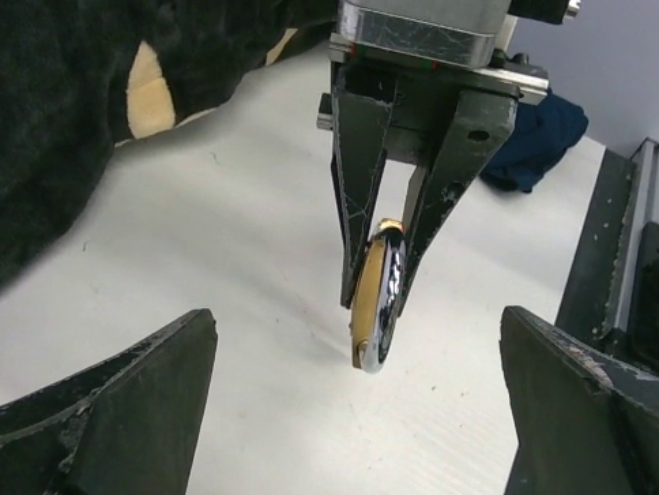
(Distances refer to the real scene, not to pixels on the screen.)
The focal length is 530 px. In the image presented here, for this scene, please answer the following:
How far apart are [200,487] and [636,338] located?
33.5cm

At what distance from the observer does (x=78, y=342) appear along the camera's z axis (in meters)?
0.31

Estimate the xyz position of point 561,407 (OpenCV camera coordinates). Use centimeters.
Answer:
(4.5, 3.1, 9.9)

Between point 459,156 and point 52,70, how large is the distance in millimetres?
253

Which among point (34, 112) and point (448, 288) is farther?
point (448, 288)

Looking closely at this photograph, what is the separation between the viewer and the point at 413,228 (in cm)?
22.8

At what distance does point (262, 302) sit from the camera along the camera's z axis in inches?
14.23

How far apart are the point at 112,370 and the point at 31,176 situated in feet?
0.86

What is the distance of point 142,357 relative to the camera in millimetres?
107

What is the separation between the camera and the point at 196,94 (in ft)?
1.36

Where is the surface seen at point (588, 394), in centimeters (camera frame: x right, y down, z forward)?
(4.4, 2.5, 8.7)

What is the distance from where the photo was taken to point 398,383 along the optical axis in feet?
1.11

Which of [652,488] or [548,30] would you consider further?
[548,30]

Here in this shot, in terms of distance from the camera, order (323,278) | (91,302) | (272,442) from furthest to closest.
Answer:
(323,278) → (91,302) → (272,442)

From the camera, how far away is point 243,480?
0.28 m

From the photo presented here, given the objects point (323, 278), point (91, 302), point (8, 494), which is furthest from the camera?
point (323, 278)

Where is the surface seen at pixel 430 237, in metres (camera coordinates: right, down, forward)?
(0.045, -0.004, 0.232)

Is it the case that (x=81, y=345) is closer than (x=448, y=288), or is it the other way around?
(x=81, y=345)

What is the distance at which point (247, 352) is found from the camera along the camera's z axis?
1.091 ft

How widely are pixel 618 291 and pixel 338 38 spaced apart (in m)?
0.38

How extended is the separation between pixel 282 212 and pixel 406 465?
0.21m

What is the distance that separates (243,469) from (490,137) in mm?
211

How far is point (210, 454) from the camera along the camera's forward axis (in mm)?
284
